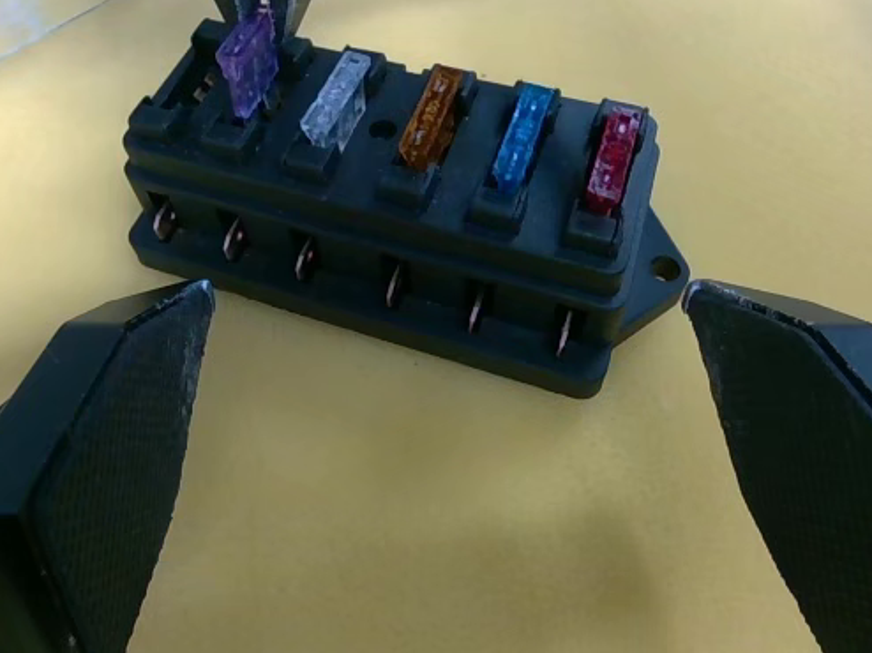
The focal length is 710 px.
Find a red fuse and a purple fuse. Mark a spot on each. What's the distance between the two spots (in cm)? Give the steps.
Red fuse: pixel (622, 126), depth ≈ 12.2 cm
Purple fuse: pixel (249, 57), depth ≈ 12.3 cm
Offset in the image plane ≈ 6.5 cm
Depth offset = 12.3 - 12.2 = 0.1 cm
Distance = √(offset in the image plane² + depth offset²) = √(6.5² + 0.1²) = 6.5 cm
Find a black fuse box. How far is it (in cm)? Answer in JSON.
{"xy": [523, 286], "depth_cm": 11.7}
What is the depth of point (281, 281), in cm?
13.5
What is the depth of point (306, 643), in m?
0.105
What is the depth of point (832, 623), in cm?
7.0
